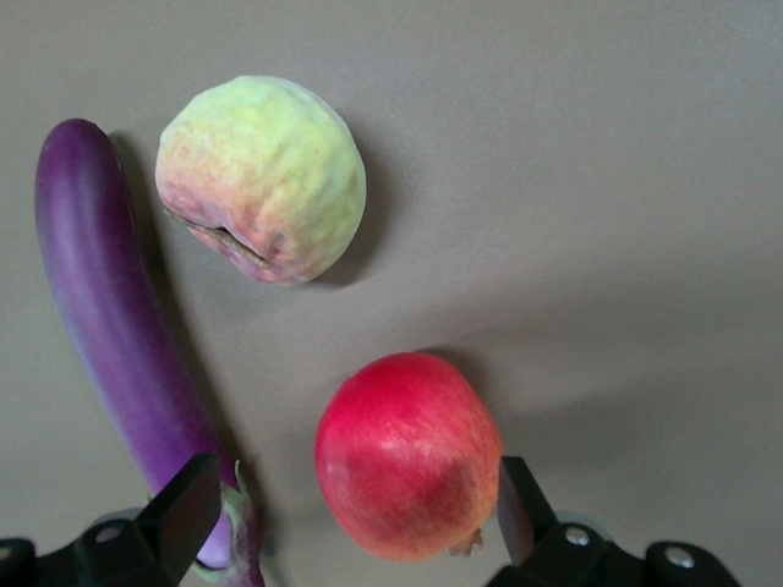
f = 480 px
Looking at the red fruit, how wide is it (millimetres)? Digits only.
67
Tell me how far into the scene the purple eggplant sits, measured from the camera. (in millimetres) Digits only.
205
